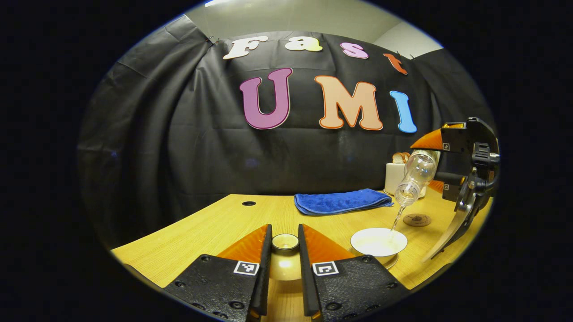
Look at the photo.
Question: Quick one: depth of the folded blue towel at column 342, row 201?
Answer: 17.5 inches

Question: which one is more distant the wooden tabletop at column 214, row 223 or the white box at column 394, row 177
Answer: the white box

Question: depth from camera for pixel column 322, row 189
Answer: 25.2 inches

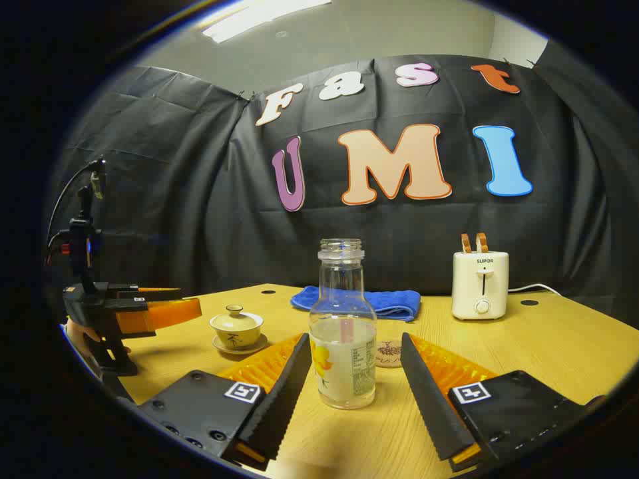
Question: Quick one: depth of the white toaster at column 481, row 285?
Answer: 13.1 inches

Question: which one is more distant the round coaster at column 390, row 353 or pixel column 316, row 183
Answer: pixel column 316, row 183

Question: depth from camera for pixel column 309, row 241
Answer: 33.7 inches

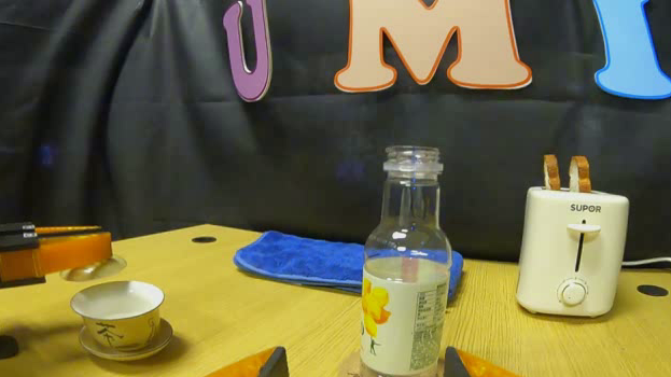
Question: Quick one: depth of pixel column 124, row 171?
Answer: 36.4 inches

Question: which one is more distant the white toaster at column 573, row 252 or pixel column 436, row 200
Answer: the white toaster at column 573, row 252

Question: depth from camera for the folded blue towel at column 291, row 257
Answer: 21.7 inches

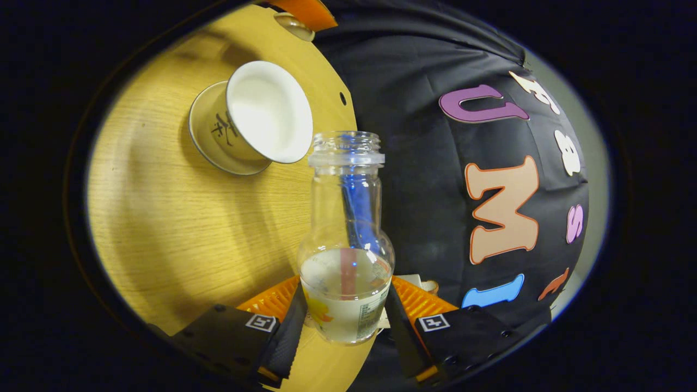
Question: Quick one: depth of pixel column 435, row 184?
Answer: 20.7 inches

Question: which one is more distant pixel column 392, row 175 or pixel column 278, row 274
Answer: pixel column 392, row 175

Question: depth from camera for pixel column 315, row 285
Answer: 3.5 inches

